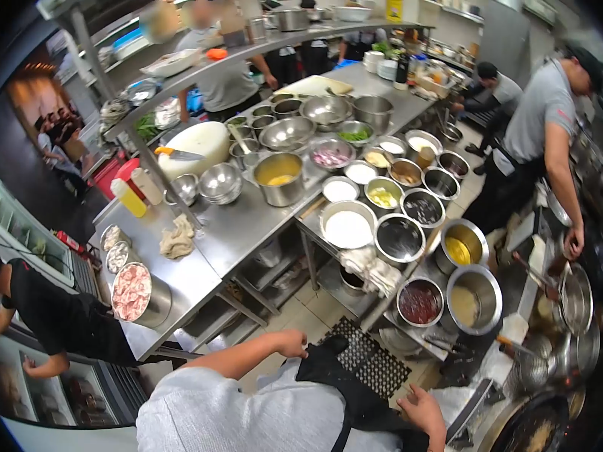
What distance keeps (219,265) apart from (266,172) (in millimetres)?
365

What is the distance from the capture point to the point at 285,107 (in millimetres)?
1004

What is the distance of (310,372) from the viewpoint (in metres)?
0.442

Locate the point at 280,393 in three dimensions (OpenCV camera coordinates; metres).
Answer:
(-0.026, 0.192, 0.215)

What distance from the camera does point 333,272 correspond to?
125.0cm

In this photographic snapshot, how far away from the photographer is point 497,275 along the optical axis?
0.879 m

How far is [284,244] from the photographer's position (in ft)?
3.476

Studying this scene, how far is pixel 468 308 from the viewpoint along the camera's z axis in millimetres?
789

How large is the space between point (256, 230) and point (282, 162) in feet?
0.823

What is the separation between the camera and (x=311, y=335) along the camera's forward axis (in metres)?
1.274

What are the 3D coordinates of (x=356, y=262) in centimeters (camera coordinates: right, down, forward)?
(15.0, 9.9, 61.6)

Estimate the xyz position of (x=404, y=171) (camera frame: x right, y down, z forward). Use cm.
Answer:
(40.9, -21.9, 84.3)

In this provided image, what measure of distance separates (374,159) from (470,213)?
3.079 ft

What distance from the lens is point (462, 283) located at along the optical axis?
2.816 ft

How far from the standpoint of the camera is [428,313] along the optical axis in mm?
780

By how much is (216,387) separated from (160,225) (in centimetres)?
82.9

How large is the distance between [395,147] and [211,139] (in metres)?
0.817
